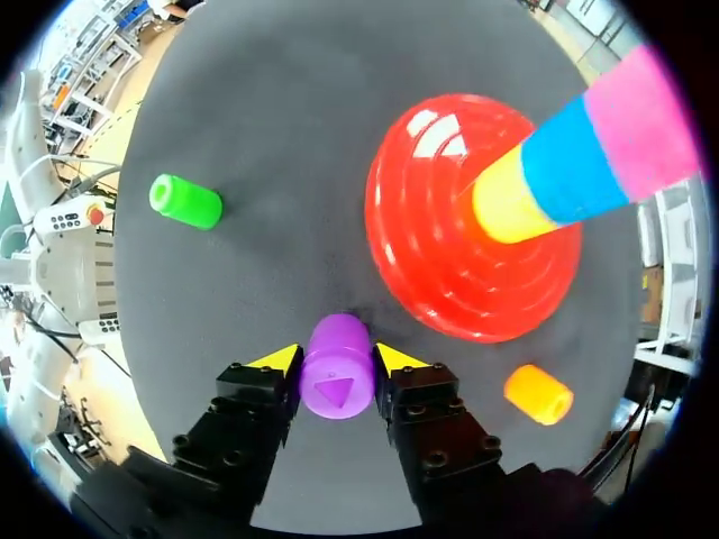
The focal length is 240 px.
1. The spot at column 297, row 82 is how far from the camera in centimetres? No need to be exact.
Around 16 cm.
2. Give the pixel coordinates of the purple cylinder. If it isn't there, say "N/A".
column 337, row 378
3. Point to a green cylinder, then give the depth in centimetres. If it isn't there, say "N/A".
column 187, row 201, 12 cm
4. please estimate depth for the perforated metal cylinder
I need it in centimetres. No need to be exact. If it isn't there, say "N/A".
N/A
